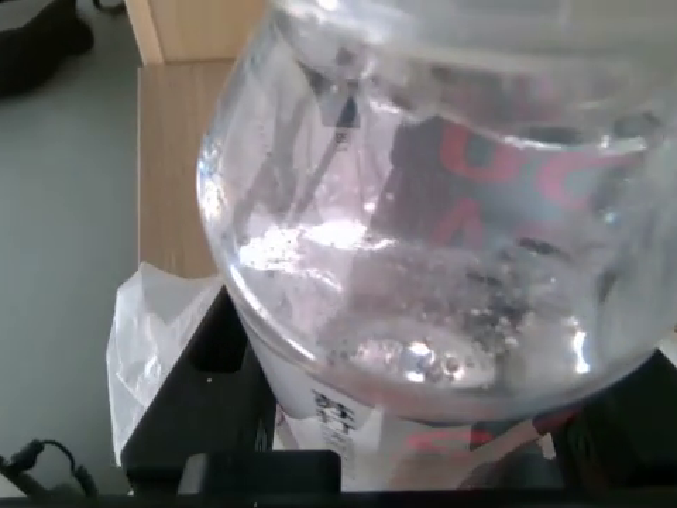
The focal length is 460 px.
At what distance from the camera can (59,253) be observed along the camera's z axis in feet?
3.200

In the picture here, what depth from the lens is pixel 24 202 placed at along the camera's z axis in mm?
1026

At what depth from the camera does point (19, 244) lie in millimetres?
979

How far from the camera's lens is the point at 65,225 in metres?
1.005

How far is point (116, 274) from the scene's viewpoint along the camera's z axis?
96.6 cm

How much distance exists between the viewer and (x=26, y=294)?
3.056ft

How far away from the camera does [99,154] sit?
3.585 ft

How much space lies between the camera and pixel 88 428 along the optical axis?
825 mm
